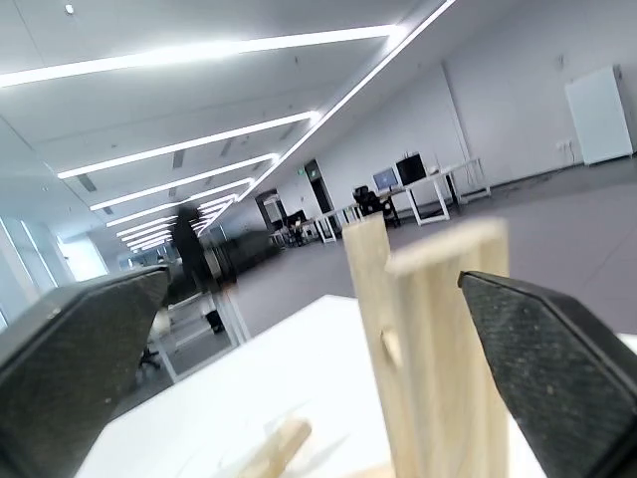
Input: Are the camera and the spot at (252, 418) separated by more than 0.89 m? (Y/N)
Output: N
Input: Estimate the depth separation of the spot at (143, 408) relative to the spot at (76, 456). Answer in meters. A rough figure will do. Tell me briefly.
Output: Depth-wise, the spot at (143, 408) exceeds the spot at (76, 456) by 0.56 m.
Input: Give me the direct distance from the spot at (272, 402) to the spot at (76, 456). Answer in meters. A rough figure will do. Tell me briefly.
Output: The 3D distance between the spot at (272, 402) and the spot at (76, 456) comes to 0.45 m.
